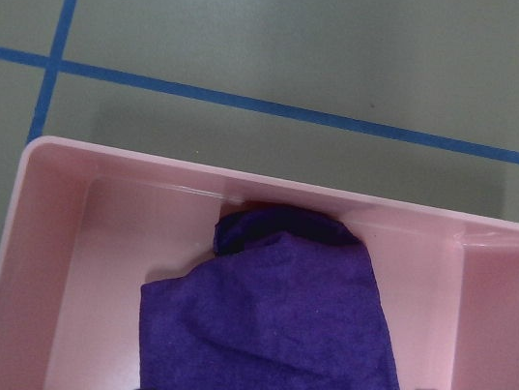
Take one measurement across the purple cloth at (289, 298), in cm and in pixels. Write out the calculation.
Real span ≈ 17.4 cm
Edges: (142, 298), (378, 298)
Span in the image = 378 - 142 = 236 px
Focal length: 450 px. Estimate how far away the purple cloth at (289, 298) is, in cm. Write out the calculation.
Depth = focal length × real span / span in the image = 450 × 17.4 / 236 = 33.2 cm
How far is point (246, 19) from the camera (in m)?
0.38
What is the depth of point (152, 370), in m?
0.32
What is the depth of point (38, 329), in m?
0.30
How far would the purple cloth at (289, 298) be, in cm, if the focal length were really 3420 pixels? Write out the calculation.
Depth = focal length × real span / span in the image = 3420 × 17.4 / 236 = 252.2 cm
